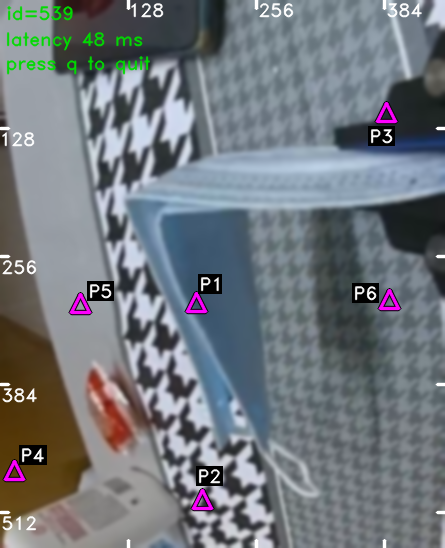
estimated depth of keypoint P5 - 378mm.
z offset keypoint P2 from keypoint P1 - 203mm.
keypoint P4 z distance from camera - 1326mm.
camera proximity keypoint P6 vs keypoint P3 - Keypoint P3.
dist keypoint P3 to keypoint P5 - 333mm.
